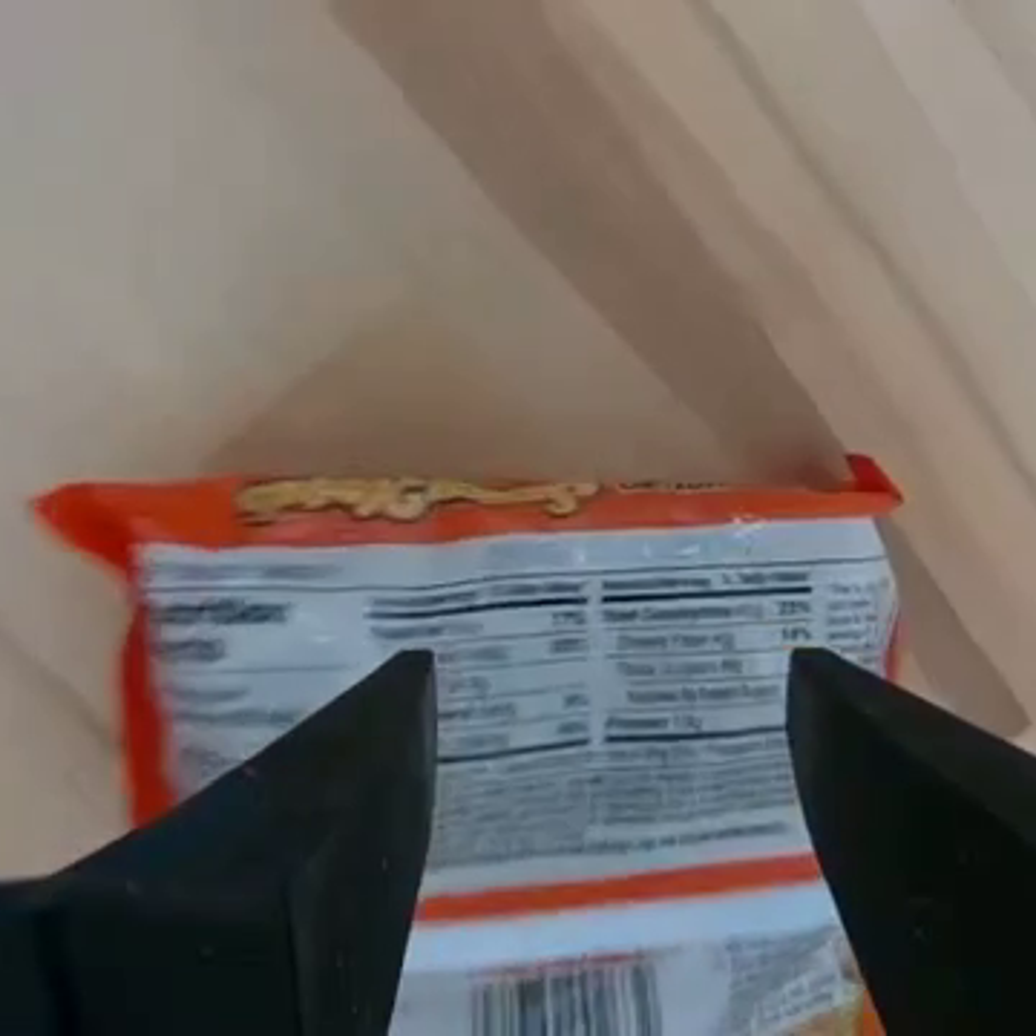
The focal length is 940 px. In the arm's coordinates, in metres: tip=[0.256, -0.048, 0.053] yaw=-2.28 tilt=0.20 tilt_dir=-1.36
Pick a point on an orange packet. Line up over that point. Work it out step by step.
Orange packet: pixel (516, 677)
Spot straight below the gripper: (574, 596)
Gap right in the picture ≈ -0.009 m
Gap up in the picture ≈ -0.012 m
Picture right, in the arm's axes = (cos(yaw), sin(yaw)) = (cos(-2.28), sin(-2.28)) = (-0.651, -0.759)
Picture up, in the arm's axes = (-sin(yaw), cos(yaw)) = (0.759, -0.651)
Move = gap right × picture right + gap up × picture up = -0.009 × (-0.651, -0.759) + (-0.012) × (0.759, -0.651) = (-0.003, 0.015) m
New position = tip + move = (0.256, -0.048) + (-0.003, 0.015) = (0.253, -0.033) m
Length of the move = √((-0.003)² + 0.015²) = 0.015 m
Lined up before moving (within 0.02 m)? 0.015 < 0.02, so yes
